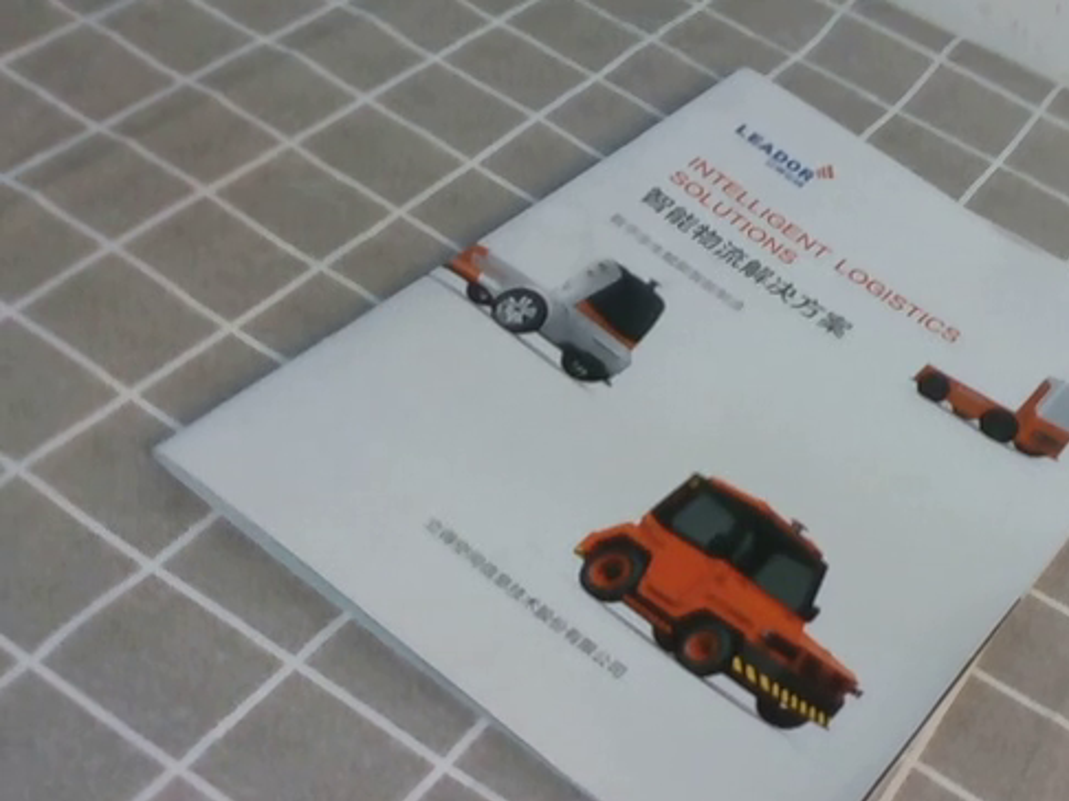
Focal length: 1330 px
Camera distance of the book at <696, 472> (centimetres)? Roughly 41.8 centimetres from the viewpoint.
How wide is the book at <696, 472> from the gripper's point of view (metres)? Maybe 0.215 metres.
